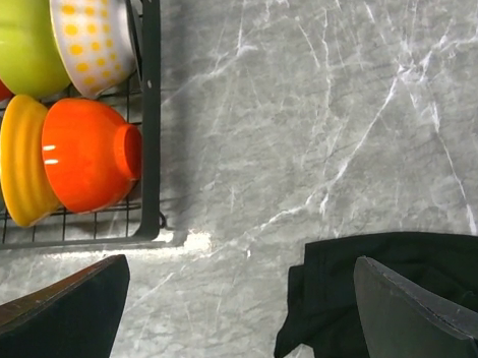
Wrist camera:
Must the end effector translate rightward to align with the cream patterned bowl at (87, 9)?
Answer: no
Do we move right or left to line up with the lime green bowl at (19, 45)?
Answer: Hmm, left.
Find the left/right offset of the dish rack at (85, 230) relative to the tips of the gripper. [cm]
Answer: Best guess: 18.3 centimetres left.
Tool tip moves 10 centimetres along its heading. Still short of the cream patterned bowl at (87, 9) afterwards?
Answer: yes
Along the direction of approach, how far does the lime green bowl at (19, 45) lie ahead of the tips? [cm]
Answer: I'd say 27.5 centimetres.
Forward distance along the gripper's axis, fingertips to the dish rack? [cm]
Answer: Looks like 18.9 centimetres.
